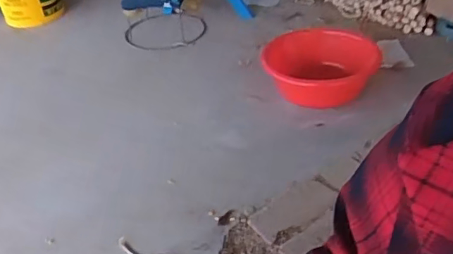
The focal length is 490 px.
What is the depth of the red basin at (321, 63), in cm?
154.0
